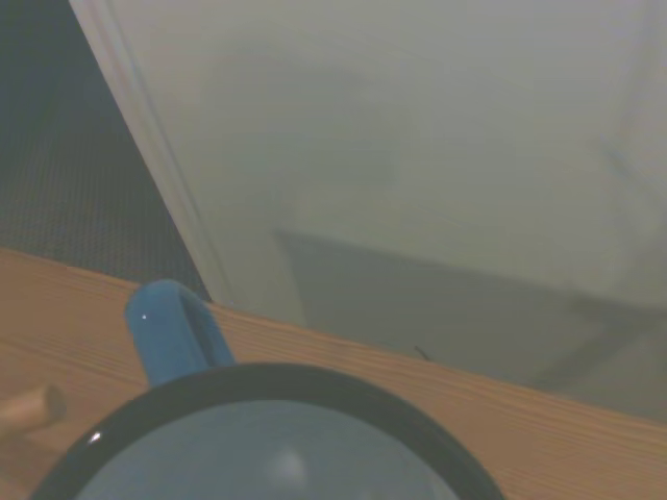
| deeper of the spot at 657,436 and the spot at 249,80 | The spot at 249,80. |
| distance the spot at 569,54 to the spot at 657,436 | 0.332 m. |
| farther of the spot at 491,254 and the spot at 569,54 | The spot at 491,254. |
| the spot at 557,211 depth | 0.678 m. |
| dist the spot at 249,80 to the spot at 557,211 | 0.367 m. |
